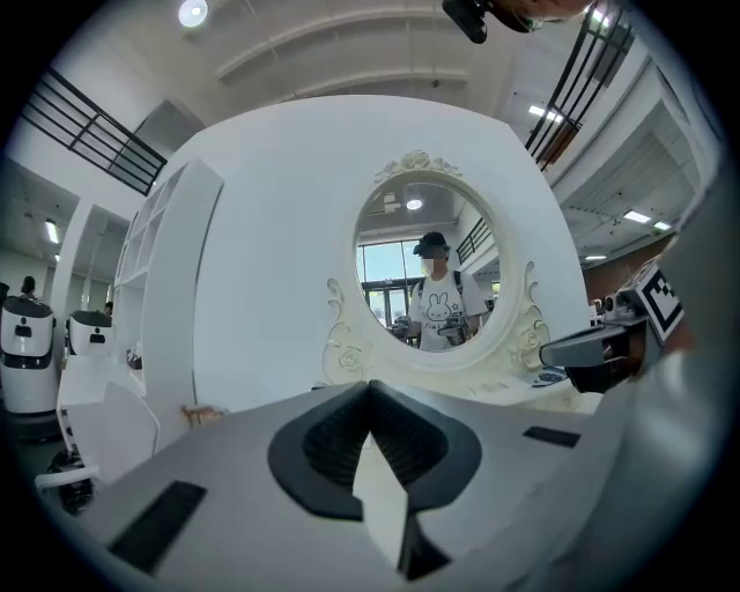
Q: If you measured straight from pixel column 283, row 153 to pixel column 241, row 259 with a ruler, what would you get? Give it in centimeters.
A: 58.9 cm.
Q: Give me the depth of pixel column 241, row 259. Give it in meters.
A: 0.608 m.
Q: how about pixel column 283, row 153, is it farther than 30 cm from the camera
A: Yes.
